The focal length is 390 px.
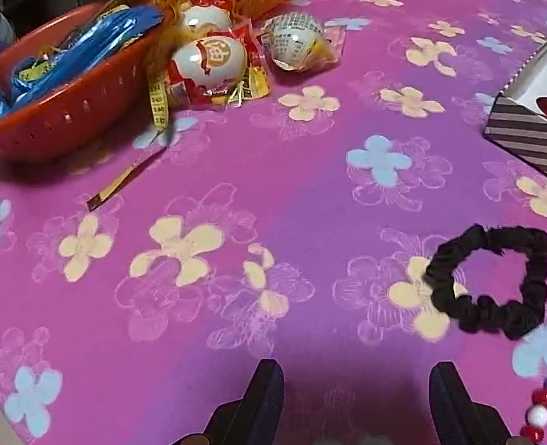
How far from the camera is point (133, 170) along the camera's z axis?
0.240 m

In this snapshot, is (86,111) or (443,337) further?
(86,111)

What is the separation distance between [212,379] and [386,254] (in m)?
0.100

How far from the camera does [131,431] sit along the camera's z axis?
14.4cm

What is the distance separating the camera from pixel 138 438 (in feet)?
0.466

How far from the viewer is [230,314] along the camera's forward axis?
17.3 cm

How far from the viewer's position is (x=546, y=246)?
0.165 metres

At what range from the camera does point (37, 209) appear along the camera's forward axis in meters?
0.231

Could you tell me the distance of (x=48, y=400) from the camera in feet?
0.506

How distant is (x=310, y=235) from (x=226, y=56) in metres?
0.142

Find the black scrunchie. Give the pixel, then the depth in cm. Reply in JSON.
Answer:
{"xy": [490, 279], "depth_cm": 17.1}

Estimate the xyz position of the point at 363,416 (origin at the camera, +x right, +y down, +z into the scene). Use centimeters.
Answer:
(3.4, 7.7, 13.9)

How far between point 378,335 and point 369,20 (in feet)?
1.056

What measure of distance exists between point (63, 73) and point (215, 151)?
11.0cm

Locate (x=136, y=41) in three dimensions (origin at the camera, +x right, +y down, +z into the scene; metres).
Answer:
(-0.087, -0.110, 0.211)

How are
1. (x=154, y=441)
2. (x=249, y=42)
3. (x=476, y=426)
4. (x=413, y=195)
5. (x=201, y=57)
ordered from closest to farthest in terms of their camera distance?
(x=476, y=426), (x=154, y=441), (x=413, y=195), (x=201, y=57), (x=249, y=42)

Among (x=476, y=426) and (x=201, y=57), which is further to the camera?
(x=201, y=57)

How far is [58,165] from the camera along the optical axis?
0.255 metres
